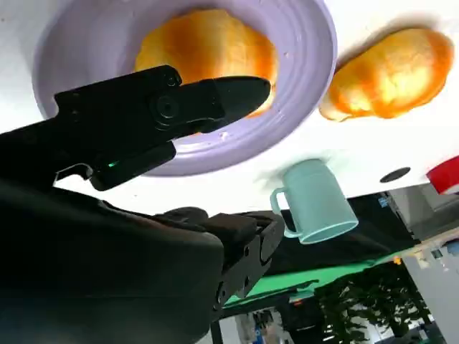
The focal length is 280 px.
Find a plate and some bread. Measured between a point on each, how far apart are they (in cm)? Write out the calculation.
Plate: at (301, 86), depth ≈ 22.6 cm
Bread: at (208, 46), depth ≈ 14.5 cm
Difference in the image plane ≈ 6.9 cm
Depth difference = 22.6 - 14.5 = 8.1 cm
Straight-line distance = sqrt(difference in the image plane^2 + depth difference^2) = sqrt(6.9^2 + 8.1^2) = 10.6 cm
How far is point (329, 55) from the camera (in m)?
0.19
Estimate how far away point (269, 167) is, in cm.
36.8
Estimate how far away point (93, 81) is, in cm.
18.0
